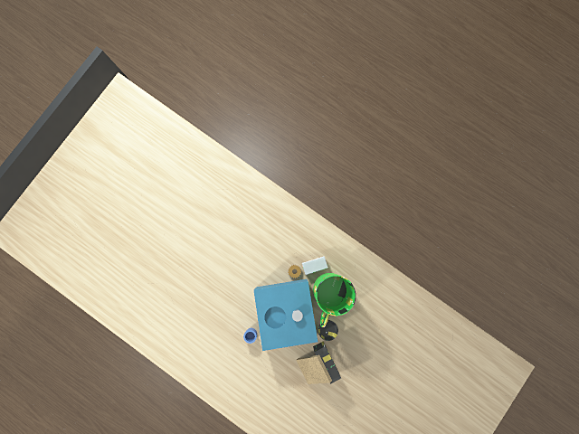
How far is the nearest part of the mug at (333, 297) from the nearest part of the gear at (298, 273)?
0.04 m
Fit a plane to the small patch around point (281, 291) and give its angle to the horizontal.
0 degrees
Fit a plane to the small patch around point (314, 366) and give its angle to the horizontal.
49 degrees
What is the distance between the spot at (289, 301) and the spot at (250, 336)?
0.17 m
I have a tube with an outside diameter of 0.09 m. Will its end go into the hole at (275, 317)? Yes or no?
No
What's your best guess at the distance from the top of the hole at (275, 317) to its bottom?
0.01 m
